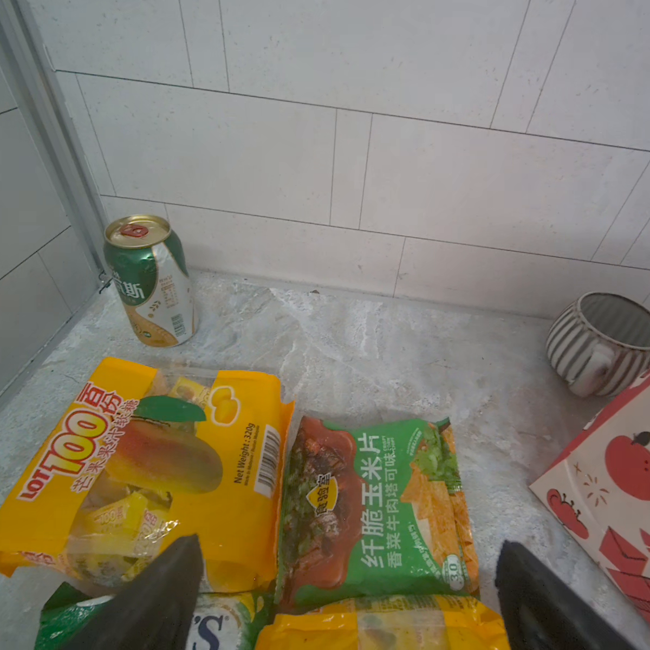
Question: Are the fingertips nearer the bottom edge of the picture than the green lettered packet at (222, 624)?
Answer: no

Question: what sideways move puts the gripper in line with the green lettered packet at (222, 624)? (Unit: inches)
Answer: left: 2.8 inches

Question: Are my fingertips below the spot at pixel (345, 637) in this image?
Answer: no

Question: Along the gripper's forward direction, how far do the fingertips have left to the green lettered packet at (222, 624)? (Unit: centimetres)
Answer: 6.2 centimetres

